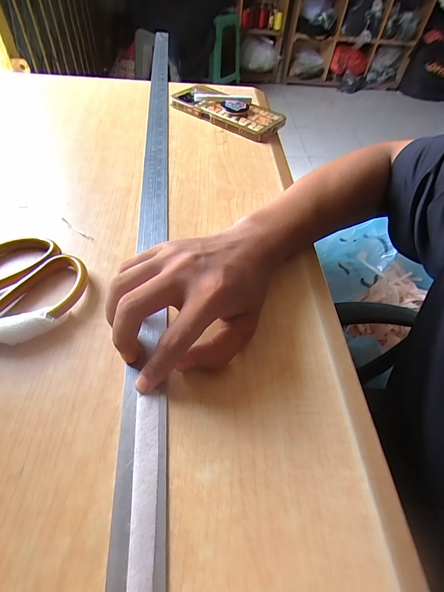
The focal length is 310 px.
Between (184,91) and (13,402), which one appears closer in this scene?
(13,402)

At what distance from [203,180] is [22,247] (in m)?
0.21

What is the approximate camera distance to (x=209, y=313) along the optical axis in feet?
0.65

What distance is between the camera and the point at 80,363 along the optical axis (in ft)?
0.74

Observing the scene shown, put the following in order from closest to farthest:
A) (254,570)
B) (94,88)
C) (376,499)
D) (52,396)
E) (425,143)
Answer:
(254,570), (376,499), (52,396), (425,143), (94,88)

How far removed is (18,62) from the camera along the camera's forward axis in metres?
1.05

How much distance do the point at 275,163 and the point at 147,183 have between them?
0.18 metres

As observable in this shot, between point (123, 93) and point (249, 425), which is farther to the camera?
point (123, 93)

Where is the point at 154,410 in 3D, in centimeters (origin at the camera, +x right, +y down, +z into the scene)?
(-4.5, 7.6, 20.7)

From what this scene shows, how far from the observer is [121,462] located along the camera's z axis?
0.19 m

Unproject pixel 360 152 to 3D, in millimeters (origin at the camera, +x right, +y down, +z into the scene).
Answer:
(152, -157, 342)

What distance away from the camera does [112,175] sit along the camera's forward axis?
0.37 meters

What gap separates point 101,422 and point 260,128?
427 millimetres

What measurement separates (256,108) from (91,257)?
35.8 cm

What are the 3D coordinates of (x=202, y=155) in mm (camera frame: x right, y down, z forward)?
(-26, -183, 407)

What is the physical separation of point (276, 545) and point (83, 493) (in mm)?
112

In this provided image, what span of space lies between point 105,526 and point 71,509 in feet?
0.07

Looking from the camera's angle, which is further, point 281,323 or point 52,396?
point 281,323

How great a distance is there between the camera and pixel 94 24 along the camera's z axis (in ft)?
7.05

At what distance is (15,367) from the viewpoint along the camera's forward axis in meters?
0.22

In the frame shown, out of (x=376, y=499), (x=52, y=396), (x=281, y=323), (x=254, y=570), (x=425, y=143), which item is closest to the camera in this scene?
(x=254, y=570)

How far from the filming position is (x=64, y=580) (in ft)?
0.51

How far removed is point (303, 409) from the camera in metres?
0.22
